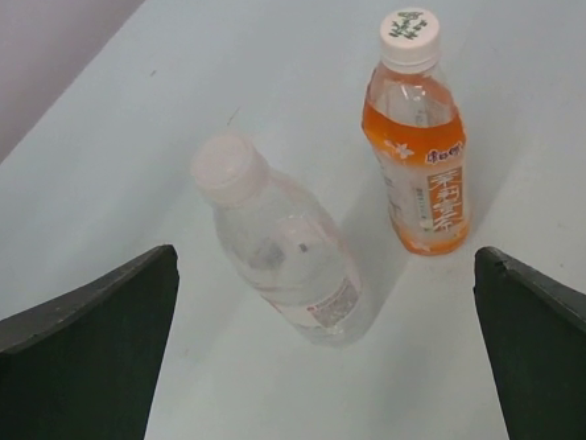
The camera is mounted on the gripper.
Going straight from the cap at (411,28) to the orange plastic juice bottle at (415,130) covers 0.053 metres.
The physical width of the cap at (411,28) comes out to 0.027 metres.
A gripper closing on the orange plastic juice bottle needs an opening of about 0.052 metres.
